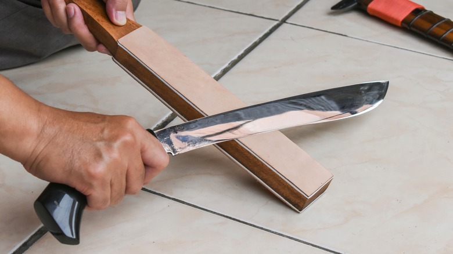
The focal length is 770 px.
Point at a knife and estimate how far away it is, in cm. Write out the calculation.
Location: (220, 130)
Edges: (37, 211), (385, 81)
Apparent span = sqrt((385 - 37)^2 + (211 - 81)^2) = 371 px
Real span: about 43.5 cm
Depth = focal length * real span / apparent span = 770 * 43.5 / 371 = 90.3 cm
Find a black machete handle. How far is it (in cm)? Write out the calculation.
Location: (62, 211)
Edges: (49, 231), (148, 129)
Apparent span = sqrt((148 - 49)^2 + (231 - 129)^2) = 142 px
Real span: about 14.4 cm
Depth = focal length * real span / apparent span = 770 * 14.4 / 142 = 78.1 cm
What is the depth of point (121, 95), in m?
1.140
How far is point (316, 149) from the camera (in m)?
1.037
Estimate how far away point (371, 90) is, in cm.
102.3
